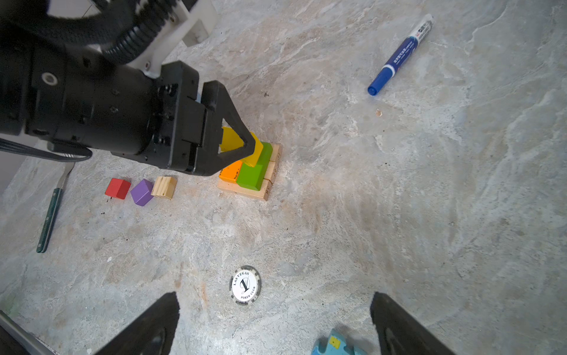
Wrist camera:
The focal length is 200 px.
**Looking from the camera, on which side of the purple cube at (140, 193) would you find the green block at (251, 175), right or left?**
right

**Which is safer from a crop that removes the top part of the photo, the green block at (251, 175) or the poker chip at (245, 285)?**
the poker chip

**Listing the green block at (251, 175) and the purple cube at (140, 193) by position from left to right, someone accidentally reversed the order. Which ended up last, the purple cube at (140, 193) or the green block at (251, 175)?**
the purple cube

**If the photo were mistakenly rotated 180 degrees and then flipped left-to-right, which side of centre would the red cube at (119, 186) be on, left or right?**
left

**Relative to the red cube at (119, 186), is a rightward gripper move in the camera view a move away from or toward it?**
away from

